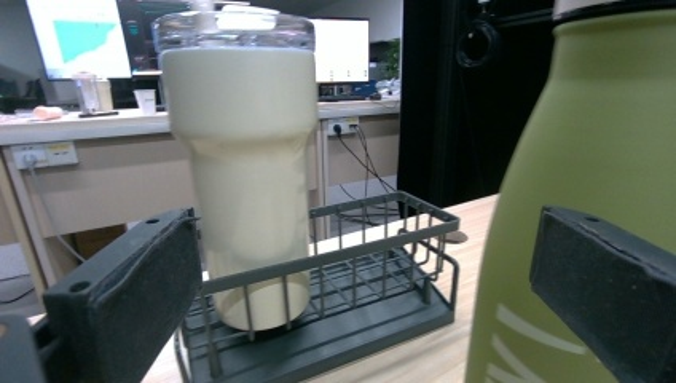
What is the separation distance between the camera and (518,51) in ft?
3.991

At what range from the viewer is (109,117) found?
132.1 cm

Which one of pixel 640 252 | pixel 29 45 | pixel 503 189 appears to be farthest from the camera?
pixel 29 45

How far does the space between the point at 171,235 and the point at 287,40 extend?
0.156 meters

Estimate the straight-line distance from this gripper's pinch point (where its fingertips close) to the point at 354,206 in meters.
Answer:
0.247

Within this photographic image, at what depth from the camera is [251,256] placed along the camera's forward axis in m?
0.230

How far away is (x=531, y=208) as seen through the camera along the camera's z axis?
123 mm

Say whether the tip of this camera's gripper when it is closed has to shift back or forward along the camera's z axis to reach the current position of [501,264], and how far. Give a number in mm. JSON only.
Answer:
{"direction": "forward", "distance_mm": 20}

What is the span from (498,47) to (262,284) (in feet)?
4.323

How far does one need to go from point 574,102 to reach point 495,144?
54.66 inches

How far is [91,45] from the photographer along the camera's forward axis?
3543 mm

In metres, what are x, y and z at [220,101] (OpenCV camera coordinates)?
(-0.065, -0.050, 0.191)

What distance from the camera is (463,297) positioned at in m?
0.374

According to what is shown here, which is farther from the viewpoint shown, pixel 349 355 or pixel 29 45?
pixel 29 45

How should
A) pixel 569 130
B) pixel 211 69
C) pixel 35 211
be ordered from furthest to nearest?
pixel 35 211
pixel 211 69
pixel 569 130

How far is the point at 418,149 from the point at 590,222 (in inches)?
60.28

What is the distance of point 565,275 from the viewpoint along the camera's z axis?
0.260 feet

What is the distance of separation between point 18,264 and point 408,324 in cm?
205.5

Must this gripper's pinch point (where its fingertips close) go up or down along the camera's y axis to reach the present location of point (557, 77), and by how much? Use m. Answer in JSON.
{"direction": "up", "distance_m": 0.048}

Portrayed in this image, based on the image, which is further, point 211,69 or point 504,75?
point 504,75

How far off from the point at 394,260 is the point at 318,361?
0.454 feet

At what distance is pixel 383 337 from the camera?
0.294m

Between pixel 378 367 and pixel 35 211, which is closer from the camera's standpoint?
pixel 378 367

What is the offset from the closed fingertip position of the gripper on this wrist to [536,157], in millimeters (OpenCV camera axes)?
(61, -20, 9)

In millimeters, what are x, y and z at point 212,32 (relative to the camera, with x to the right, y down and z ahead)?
(-68, -87, 187)

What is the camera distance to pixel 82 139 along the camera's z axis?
1.264 meters

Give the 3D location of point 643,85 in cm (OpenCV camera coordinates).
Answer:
(8.9, -3.1, 10.0)
